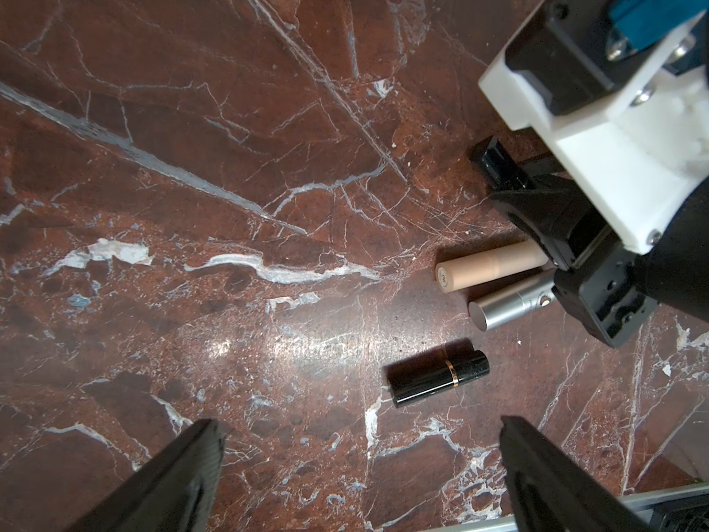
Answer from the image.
Input: Distance of point <269, 138> from the lens?
[A] 0.28 m
[B] 0.12 m
[C] 0.18 m
[D] 0.08 m
Output: C
Input: Give the depth of point <426, 115> relative to the camera.
[A] 0.83 m
[B] 0.41 m
[C] 0.20 m
Output: C
Input: For this image, is point <199, 21> less than 0.4 m away from the camera?
[A] No
[B] Yes
Output: B
Input: Is point <515, 121> farther from the camera than point <520, 485>, or is it the other way around?
[A] point <515, 121>
[B] point <520, 485>
Output: A
Input: Find the depth of point <145, 268>.
[A] 0.12 m
[B] 0.18 m
Output: B
Input: distance camera point <314, 361>
[A] 0.22 m
[B] 0.05 m
[C] 0.10 m
Output: A
